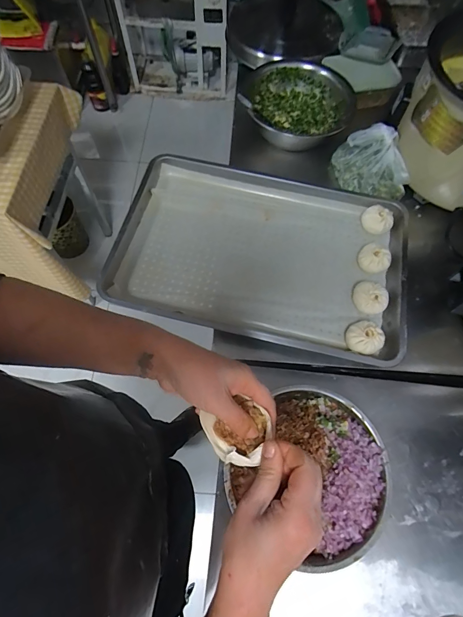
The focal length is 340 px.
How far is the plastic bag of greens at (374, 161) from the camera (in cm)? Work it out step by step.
Edge pixels: (330, 168), (406, 168)
Actual span: about 17.6 cm
Span in the image = 406 - 330 = 76 px
Distance from the camera = focal length * actual span / span in the image = 340 * 17.6 / 76 = 78.7 cm
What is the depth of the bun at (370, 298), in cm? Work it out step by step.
Edge pixels: (351, 298), (389, 298)
Actual span: about 7.6 cm
Span in the image = 389 - 351 = 38 px
Distance from the camera = focal length * actual span / span in the image = 340 * 7.6 / 38 = 68.0 cm
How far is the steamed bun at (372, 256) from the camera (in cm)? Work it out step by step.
Edge pixels: (356, 258), (391, 258)
Actual span: about 7.3 cm
Span in the image = 391 - 356 = 35 px
Distance from the camera = focal length * actual span / span in the image = 340 * 7.3 / 35 = 70.9 cm
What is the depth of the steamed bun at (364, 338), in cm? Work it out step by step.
Edge pixels: (344, 337), (385, 337)
Actual span: about 7.8 cm
Span in the image = 385 - 344 = 41 px
Distance from the camera = focal length * actual span / span in the image = 340 * 7.8 / 41 = 64.7 cm
